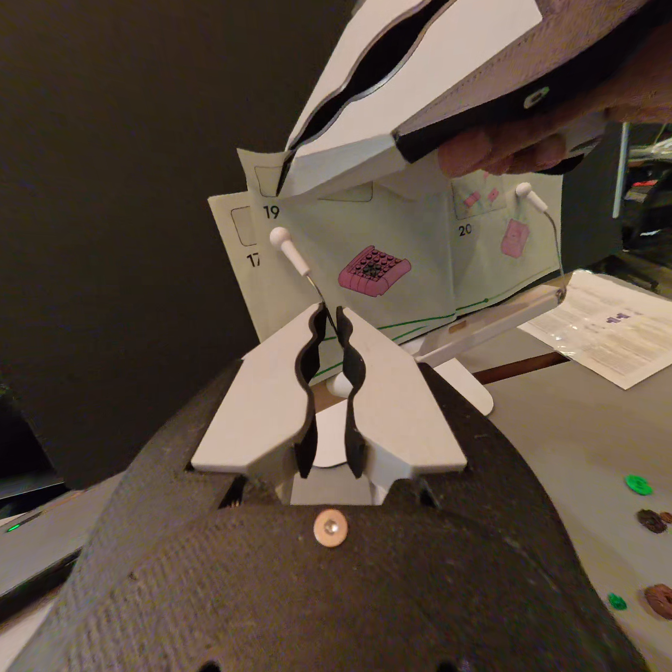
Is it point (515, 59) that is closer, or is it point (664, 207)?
point (515, 59)

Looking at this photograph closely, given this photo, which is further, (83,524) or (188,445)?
(83,524)

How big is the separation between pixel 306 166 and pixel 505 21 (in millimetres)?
70

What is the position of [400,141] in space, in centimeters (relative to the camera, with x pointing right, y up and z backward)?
(2.0, 6.2, -9.0)

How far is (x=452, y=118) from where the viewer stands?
8.0 cm

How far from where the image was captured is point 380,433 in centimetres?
7.1

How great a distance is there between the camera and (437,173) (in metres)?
0.126

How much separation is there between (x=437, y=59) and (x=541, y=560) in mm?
124

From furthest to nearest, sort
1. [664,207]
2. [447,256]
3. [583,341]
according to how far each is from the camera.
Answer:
[664,207]
[583,341]
[447,256]

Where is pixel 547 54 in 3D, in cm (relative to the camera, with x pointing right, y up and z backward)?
(5.0, 6.6, -6.6)

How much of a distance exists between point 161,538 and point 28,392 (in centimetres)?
10.3

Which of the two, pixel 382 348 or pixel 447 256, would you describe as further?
pixel 447 256

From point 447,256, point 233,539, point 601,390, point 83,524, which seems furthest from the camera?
point 601,390

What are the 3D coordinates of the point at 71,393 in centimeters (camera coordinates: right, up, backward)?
(-10.6, -2.3, -11.3)

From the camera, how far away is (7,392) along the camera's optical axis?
26.7 cm

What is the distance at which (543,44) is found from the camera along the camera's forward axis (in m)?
0.067

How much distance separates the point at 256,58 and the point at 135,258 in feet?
0.331

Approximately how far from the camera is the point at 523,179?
0.208 m

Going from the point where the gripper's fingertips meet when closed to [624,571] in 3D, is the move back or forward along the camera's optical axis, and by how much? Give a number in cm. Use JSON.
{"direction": "forward", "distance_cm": 4.8}

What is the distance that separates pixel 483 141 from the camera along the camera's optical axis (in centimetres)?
9.8

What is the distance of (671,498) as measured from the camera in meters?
0.238

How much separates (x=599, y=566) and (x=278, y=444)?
282 millimetres

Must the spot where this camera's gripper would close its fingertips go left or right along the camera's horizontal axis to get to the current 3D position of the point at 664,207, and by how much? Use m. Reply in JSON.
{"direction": "right", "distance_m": 1.768}

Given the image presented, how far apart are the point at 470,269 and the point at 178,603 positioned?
21.1 cm

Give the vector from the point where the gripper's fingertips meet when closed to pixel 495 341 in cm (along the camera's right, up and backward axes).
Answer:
(22.9, -2.3, -25.3)

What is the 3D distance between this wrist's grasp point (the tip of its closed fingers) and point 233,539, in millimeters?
117

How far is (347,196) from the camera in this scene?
147 mm
